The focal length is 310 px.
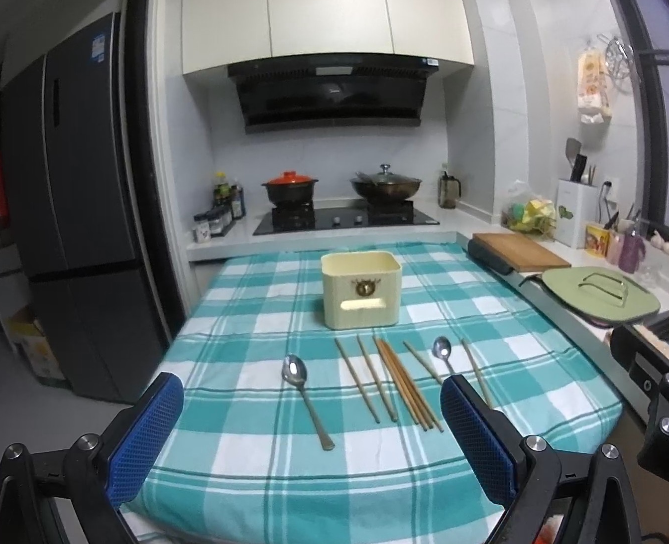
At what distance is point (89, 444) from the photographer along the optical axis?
5.4 cm

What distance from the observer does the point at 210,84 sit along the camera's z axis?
122.1cm

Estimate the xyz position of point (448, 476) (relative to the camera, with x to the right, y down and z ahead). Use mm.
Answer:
(146, 247, 298)

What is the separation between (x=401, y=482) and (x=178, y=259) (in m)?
0.998

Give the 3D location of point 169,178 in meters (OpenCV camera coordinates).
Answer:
(-0.558, -0.330, 0.916)

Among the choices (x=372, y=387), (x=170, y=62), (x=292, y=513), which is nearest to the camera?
(x=292, y=513)

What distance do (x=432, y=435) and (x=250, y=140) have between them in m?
1.523

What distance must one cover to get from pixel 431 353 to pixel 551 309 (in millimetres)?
328

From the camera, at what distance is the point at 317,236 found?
1095 millimetres

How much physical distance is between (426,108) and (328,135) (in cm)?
56.1

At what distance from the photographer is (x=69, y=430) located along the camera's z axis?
101.0cm

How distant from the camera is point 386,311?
62.3cm

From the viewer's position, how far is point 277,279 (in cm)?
88.8

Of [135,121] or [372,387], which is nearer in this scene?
[372,387]

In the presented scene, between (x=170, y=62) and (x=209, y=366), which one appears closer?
(x=209, y=366)

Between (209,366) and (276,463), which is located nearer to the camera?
(276,463)

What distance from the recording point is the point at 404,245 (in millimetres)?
1100

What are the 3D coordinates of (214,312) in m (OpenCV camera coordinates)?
(-0.296, 0.098, 0.714)

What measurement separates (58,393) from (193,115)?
6.037ft

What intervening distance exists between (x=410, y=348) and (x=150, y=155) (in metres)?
0.973

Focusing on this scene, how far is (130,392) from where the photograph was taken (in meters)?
1.220

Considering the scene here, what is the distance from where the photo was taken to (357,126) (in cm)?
146.7

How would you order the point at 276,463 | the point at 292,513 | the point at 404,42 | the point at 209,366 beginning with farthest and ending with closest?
the point at 404,42 > the point at 209,366 > the point at 276,463 > the point at 292,513
